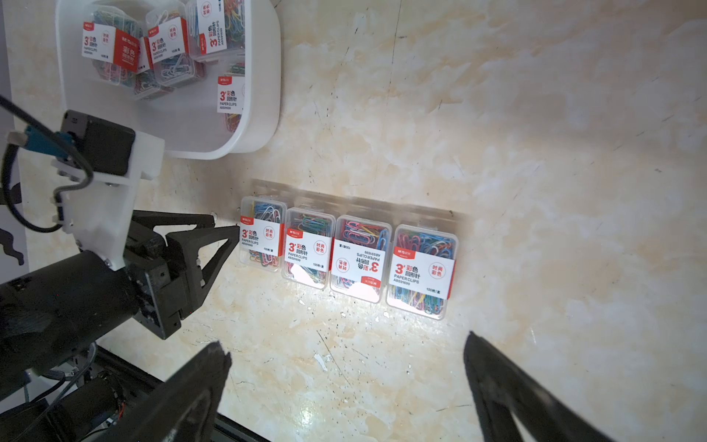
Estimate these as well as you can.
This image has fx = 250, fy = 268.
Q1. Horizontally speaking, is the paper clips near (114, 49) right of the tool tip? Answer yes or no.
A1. no

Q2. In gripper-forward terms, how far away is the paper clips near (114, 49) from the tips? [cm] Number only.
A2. 23.3

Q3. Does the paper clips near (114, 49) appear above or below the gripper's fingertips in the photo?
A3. above

